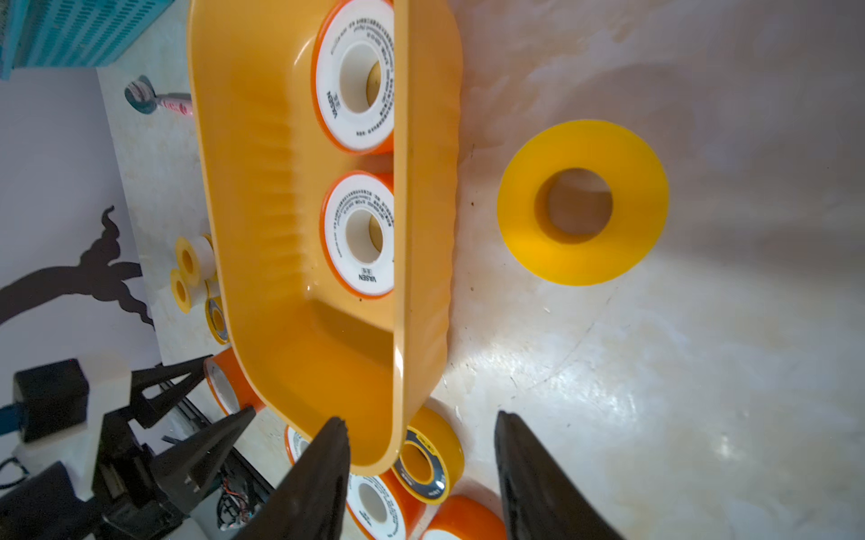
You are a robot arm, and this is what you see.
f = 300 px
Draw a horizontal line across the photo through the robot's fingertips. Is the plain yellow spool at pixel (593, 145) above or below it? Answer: The plain yellow spool at pixel (593, 145) appears above the robot's fingertips in the photo.
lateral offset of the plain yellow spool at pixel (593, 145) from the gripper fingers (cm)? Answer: Something like 5.9 cm to the right.
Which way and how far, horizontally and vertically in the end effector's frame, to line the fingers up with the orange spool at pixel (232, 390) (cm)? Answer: The gripper should go 18.1 cm to the left and 14.0 cm down.
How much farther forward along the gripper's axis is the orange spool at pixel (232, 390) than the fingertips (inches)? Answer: 5.5 in ahead.
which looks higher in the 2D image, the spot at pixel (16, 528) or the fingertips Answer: The fingertips are higher in the 2D image.
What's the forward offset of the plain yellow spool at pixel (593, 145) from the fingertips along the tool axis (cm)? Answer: 5.2 cm forward.
